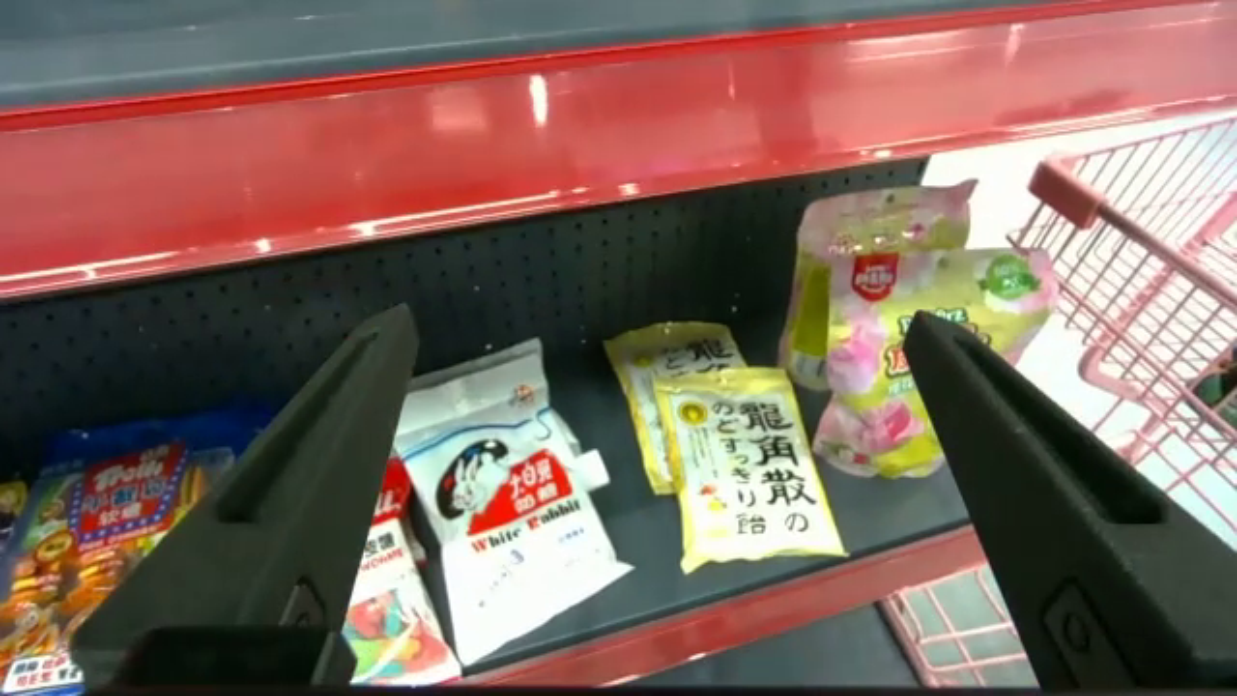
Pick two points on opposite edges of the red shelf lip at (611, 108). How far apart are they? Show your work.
Real size ≈ 3.9 cm
Edges: (604, 49), (624, 198)
Size in the image = √((624 − 604)² + (198 − 49)²) = 150 px
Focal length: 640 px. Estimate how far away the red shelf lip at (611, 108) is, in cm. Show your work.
Depth = focal length × real size ÷ size in the image = 640 × 3.9 ÷ 150 = 16.6 cm
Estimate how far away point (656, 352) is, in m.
0.645
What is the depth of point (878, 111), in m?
0.192
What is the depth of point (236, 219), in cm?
15.8
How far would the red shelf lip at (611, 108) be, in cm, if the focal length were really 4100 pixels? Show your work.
Depth = focal length × real size ÷ size in the image = 4100 × 3.9 ÷ 150 = 106.6 cm
